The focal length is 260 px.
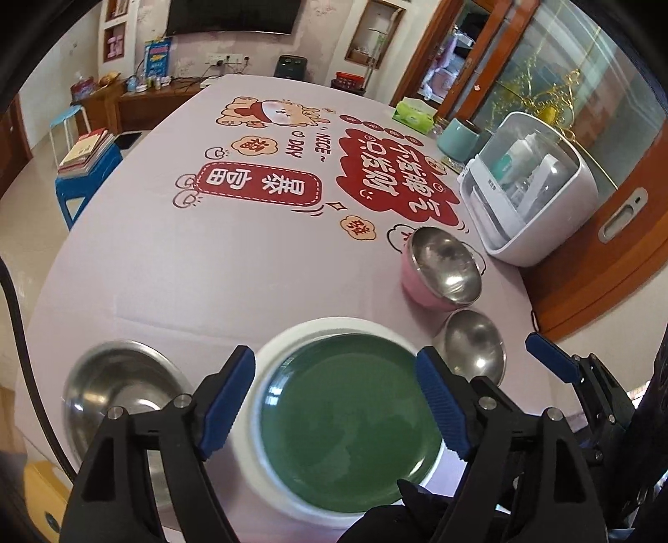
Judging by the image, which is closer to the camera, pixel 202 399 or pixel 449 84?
pixel 202 399

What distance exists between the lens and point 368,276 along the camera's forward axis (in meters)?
0.342

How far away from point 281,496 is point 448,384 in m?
0.189

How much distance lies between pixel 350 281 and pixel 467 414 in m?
0.267

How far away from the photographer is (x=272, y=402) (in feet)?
0.657

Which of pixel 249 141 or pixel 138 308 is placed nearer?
pixel 138 308

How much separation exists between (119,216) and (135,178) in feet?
0.298

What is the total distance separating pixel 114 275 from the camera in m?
0.235

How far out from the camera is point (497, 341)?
279mm

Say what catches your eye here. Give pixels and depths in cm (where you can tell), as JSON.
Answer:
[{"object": "green plate", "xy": [347, 422], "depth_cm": 20.9}, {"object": "large steel bowl", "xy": [121, 393]}]

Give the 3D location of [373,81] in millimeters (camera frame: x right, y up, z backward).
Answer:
(316, 1571, -1526)

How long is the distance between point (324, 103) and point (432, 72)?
1.178 meters

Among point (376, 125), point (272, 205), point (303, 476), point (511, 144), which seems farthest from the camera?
point (376, 125)

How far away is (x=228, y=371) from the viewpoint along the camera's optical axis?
9.3 centimetres

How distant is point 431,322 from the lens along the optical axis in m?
0.335

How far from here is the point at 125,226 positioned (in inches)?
10.66

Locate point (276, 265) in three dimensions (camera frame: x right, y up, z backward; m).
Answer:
(-0.069, 0.023, -0.311)

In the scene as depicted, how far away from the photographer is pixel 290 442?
0.616 ft
